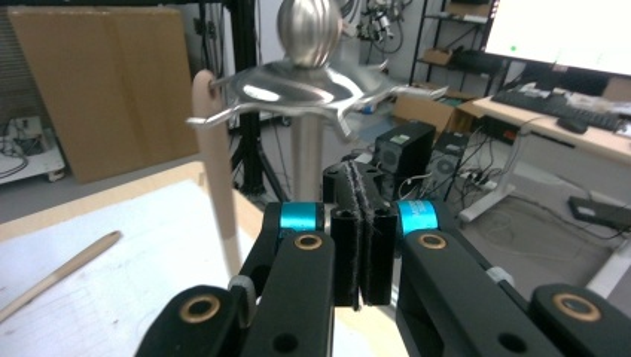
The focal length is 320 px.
(1) So how far away from us is the point at column 159, row 304 in this picture?
(A) 0.11 meters
(B) 0.49 meters
(C) 0.23 meters
(D) 0.05 meters
Solution: (B)
(2) From the camera's viewpoint, is the point at column 599, row 170 closer in than the top disc @ column 313, row 85?
(A) Yes
(B) No
Solution: (B)
(3) Which of the point at column 566, row 152 and the point at column 18, row 124 is at the front, depth-wise?
(A) the point at column 18, row 124
(B) the point at column 566, row 152
Solution: (B)
(4) Find out if the point at column 508, row 146 is farther than 5.4 meters from the camera
(A) No
(B) Yes
Solution: (A)
(5) Estimate the true distance between the top disc @ column 313, row 85 and the point at column 599, row 170.
(A) 0.63 meters
(B) 1.77 meters
(C) 2.98 meters
(D) 1.05 meters
Solution: (B)
(6) What's the 3D distance the point at column 12, row 200 to the point at column 18, row 124?
(A) 0.59 meters
(B) 0.40 meters
Solution: (A)
